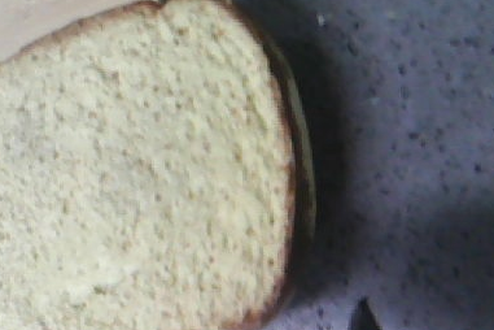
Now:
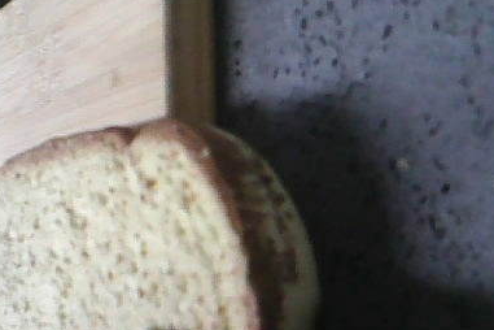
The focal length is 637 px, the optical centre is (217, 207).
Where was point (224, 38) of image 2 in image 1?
out of view
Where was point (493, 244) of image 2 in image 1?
[388, 49]
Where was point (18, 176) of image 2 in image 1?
[35, 57]
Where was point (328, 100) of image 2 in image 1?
out of view
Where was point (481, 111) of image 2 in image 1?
out of view
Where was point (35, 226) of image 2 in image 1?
[61, 90]
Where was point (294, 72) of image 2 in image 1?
out of view
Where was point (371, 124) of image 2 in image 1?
out of view
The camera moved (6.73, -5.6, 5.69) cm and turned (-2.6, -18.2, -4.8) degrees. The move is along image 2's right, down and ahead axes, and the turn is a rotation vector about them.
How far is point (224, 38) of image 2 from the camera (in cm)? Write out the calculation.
Match in image 1: out of view, so can't triangulate
Depth: about 16.5 cm
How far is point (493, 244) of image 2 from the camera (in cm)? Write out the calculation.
Match in image 1: (388, 49)
Lens distortion: small
Without the rotation = (388, 49) rotated by (2.6, 18.2, 4.8) degrees = (656, 17)
Disparity in y = 17 - 244 = -227 px
Pixels from centre = 17 - 207 = -190 px
Depth = (focal length * move down - pixels from centre * move ahead) / disparity = (637 * (-5.6) - (-190) * 5.69) / (-227) = (-3567.2 - (-1081.1)) / (-227) = -2486.1 / (-227) = 11.0 cm
